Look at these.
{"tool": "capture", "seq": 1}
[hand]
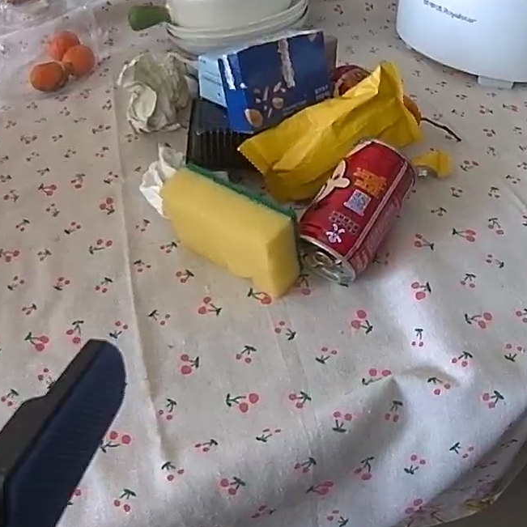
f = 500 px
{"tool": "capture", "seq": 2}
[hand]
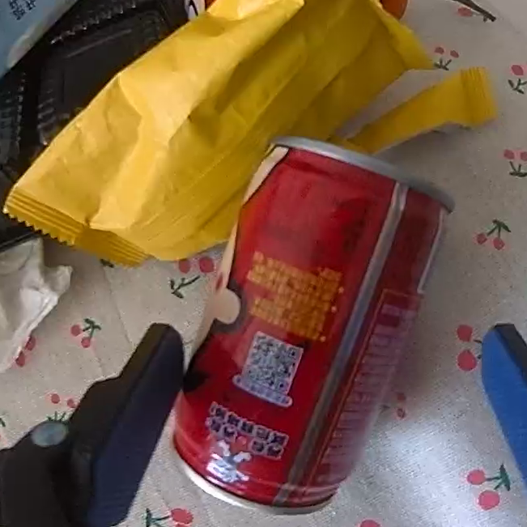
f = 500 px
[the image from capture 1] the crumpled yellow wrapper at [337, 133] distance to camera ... 349 millimetres
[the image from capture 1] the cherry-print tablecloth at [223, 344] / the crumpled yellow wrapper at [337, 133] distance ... 163 millimetres
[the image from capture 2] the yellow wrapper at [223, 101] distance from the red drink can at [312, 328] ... 58 millimetres
